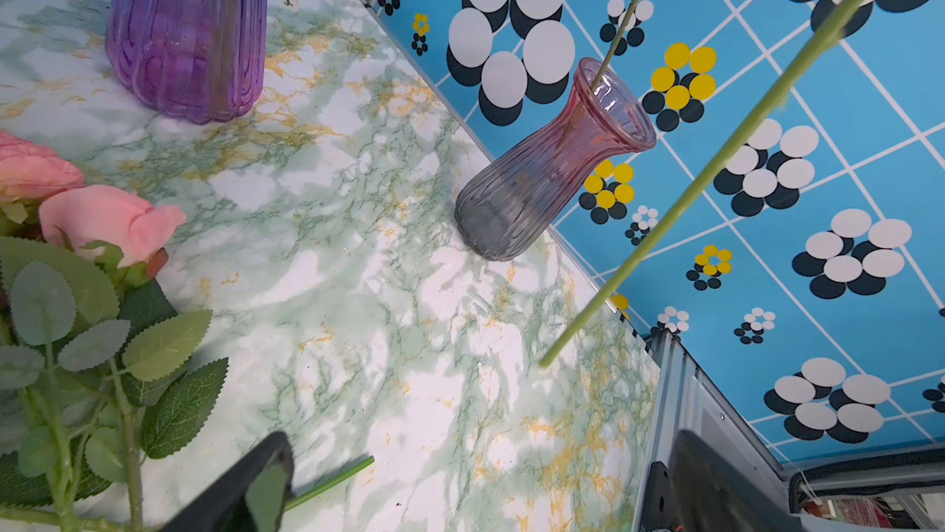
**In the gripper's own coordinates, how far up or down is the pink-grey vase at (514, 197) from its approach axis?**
down 0.066 m

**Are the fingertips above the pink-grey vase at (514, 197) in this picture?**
no

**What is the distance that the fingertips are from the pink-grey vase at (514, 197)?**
0.331 m

